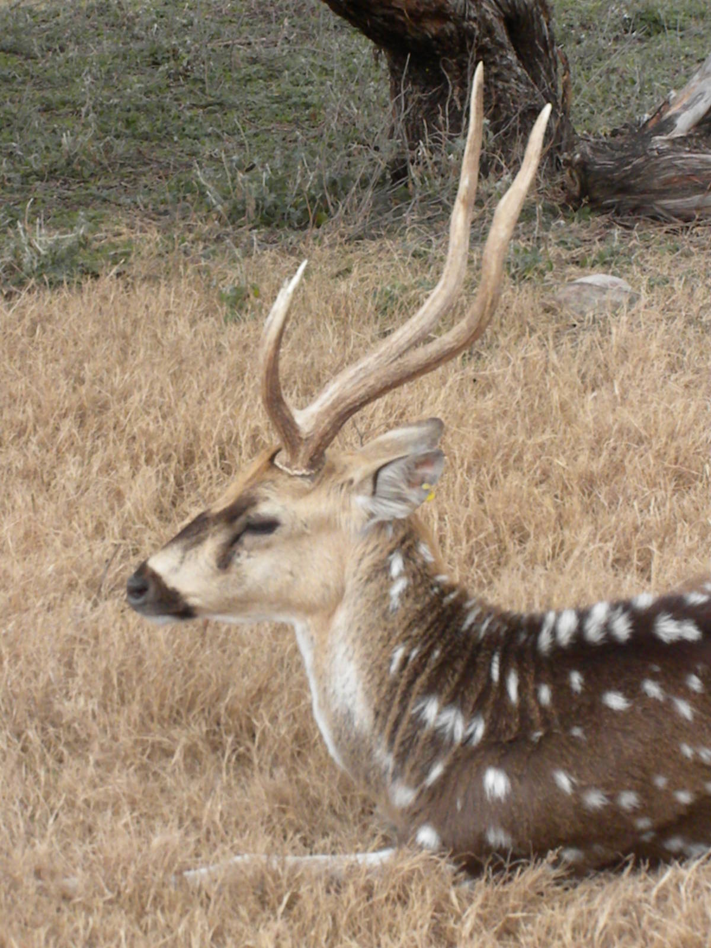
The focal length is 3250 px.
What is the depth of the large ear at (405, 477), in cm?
423.0
